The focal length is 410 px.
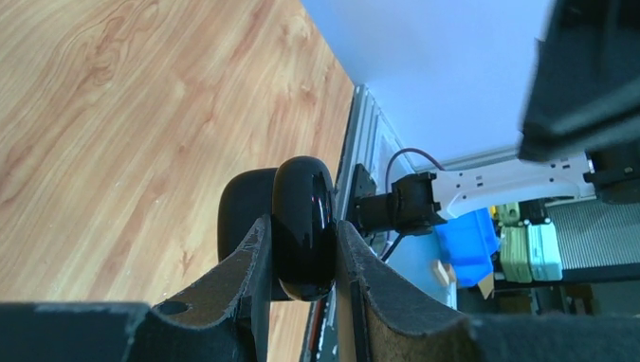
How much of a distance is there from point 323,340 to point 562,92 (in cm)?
46.2

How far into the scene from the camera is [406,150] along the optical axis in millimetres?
931

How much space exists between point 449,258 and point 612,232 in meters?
3.944

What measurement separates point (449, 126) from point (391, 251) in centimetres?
36.0

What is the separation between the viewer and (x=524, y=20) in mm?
713

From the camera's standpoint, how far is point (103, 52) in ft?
1.165

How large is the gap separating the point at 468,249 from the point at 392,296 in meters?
1.012

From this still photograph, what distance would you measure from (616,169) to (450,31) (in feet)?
1.282

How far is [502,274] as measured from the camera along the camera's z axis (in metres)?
4.022

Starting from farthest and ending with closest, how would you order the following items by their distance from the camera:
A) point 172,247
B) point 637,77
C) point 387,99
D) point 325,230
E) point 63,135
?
point 387,99 > point 172,247 > point 63,135 > point 637,77 > point 325,230

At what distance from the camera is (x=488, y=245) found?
1095mm

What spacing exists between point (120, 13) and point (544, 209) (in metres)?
4.314

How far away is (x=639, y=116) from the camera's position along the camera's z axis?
6.75 inches

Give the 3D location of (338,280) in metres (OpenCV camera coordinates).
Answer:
(0.006, 0.031, 0.128)

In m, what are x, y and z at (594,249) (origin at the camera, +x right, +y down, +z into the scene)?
(2.683, 0.674, 4.054)

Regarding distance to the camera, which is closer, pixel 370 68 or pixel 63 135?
pixel 63 135

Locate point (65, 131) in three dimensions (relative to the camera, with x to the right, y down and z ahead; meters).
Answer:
(-0.198, -0.039, 0.312)

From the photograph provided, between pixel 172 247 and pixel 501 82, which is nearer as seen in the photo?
pixel 172 247

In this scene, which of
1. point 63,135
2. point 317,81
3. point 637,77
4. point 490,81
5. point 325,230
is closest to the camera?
point 325,230

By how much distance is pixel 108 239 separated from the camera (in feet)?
1.062

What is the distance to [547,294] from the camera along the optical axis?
13.446 ft

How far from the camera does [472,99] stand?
861 millimetres

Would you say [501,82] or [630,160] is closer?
[630,160]
